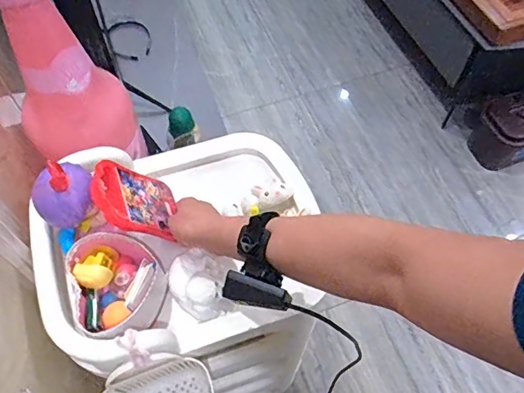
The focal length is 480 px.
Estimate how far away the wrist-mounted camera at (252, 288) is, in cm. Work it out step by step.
Endpoints: (224, 282), (289, 307)
Real size ≈ 7.3 cm
Size in the image = √((289 - 224)² + (307 - 282)²) = 70 px
Distance = focal length × real size / size in the image = 480 × 7.3 / 70 = 50.1 cm
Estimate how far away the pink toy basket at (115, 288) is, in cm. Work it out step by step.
Endpoints: (107, 232), (107, 338)
Real size ≈ 13.3 cm
Size in the image = 338 - 232 = 106 px
Distance = focal length × real size / size in the image = 480 × 13.3 / 106 = 60.2 cm
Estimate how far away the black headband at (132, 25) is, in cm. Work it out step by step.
Endpoints: (107, 39), (151, 39)
Real size ≈ 12.8 cm
Size in the image = 151 - 107 = 44 px
Distance = focal length × real size / size in the image = 480 × 12.8 / 44 = 139.6 cm
